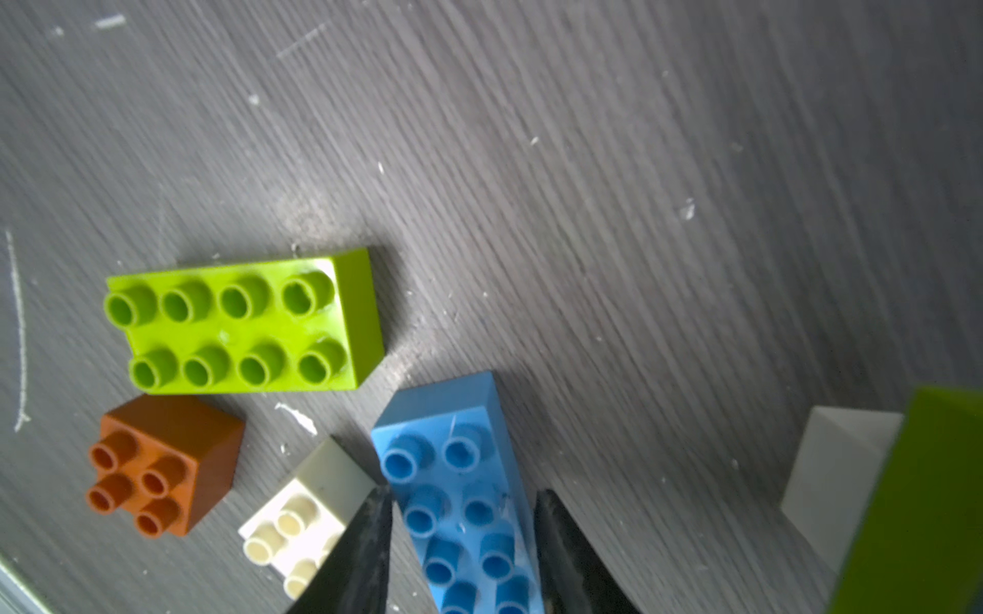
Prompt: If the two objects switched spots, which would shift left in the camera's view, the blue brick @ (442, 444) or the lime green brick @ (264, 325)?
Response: the blue brick

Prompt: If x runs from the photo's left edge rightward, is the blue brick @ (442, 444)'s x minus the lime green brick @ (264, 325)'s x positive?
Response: yes

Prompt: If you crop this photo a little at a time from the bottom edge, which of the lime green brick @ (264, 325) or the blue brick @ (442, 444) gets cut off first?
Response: the blue brick

